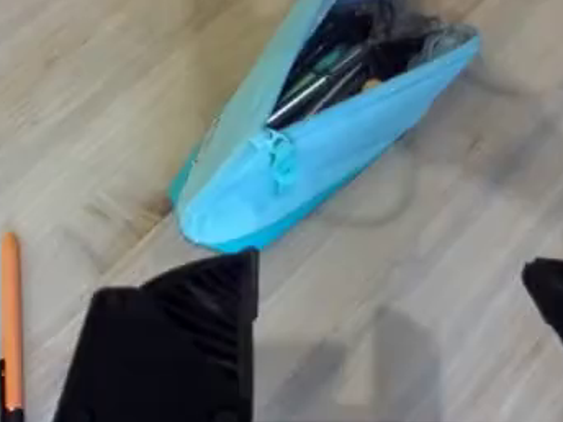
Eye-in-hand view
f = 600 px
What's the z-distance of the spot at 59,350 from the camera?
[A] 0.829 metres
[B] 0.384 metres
B
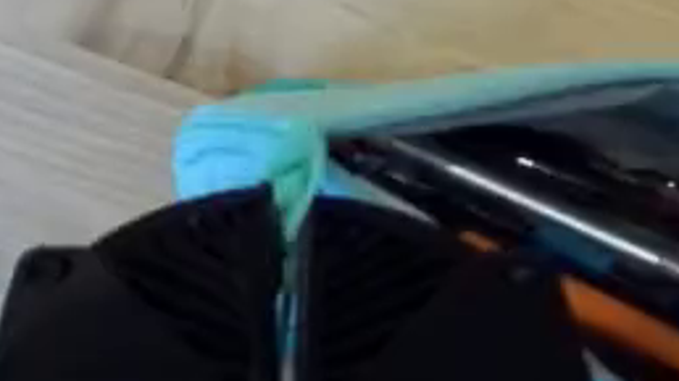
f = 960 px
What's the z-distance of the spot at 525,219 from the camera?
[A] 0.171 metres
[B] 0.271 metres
B
